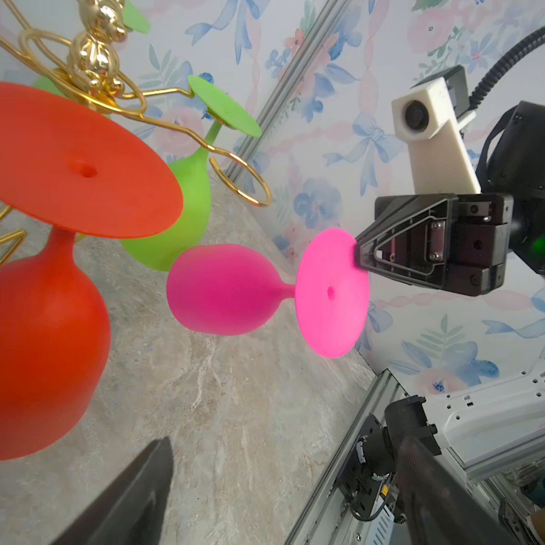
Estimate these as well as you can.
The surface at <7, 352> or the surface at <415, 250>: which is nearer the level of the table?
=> surface at <7, 352>
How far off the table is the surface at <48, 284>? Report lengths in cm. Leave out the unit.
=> 25
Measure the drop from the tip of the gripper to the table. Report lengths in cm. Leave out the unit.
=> 30
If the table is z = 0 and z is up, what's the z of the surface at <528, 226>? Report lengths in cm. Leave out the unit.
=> 41
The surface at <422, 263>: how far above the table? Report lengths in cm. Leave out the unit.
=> 34
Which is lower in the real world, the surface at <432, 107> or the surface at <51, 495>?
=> surface at <51, 495>
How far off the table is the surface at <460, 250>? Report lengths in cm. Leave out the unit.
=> 36
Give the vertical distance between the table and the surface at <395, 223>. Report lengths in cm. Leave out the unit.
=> 35
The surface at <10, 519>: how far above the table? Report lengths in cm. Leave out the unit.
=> 0
